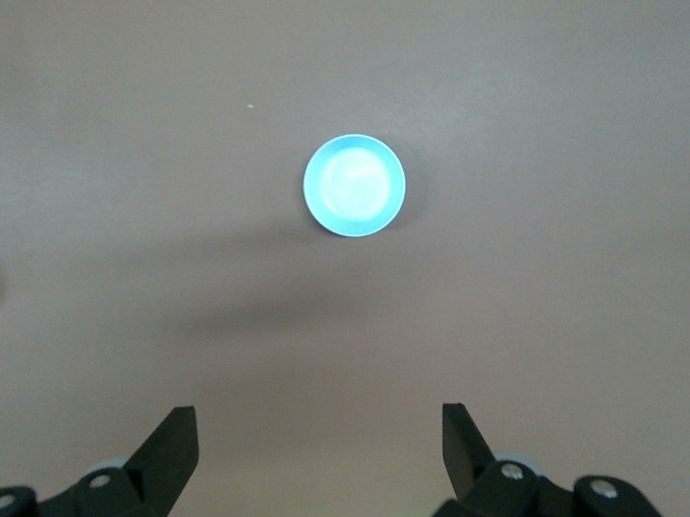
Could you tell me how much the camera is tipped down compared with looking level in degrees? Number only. 78
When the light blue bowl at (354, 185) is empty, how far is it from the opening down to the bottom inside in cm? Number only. 1.7
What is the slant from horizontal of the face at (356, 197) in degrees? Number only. 1
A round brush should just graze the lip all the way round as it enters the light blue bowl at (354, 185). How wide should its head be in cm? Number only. 11.4
